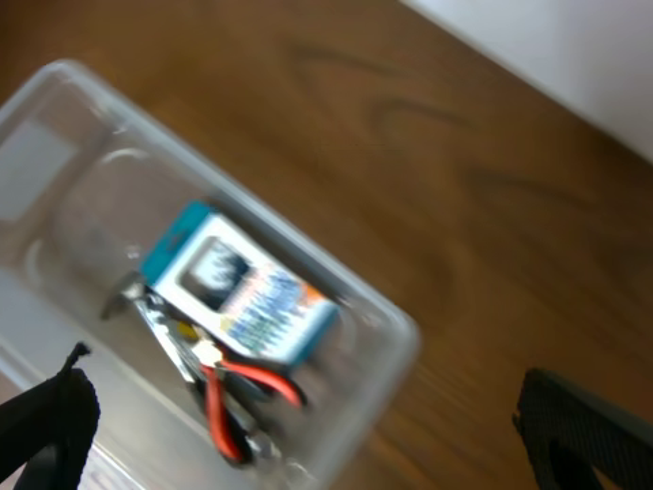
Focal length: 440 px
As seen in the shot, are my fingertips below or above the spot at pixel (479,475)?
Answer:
In the shot, the fingertips are above the spot at pixel (479,475).
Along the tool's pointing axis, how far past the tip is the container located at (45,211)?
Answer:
Close to 29.9 centimeters.
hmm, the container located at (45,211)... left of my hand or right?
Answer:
Pretty sure it's left.
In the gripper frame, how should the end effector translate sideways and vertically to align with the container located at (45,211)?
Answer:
Move the gripper 23.5 centimeters to the left and 6.8 centimeters down.
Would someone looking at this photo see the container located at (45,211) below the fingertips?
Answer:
No.
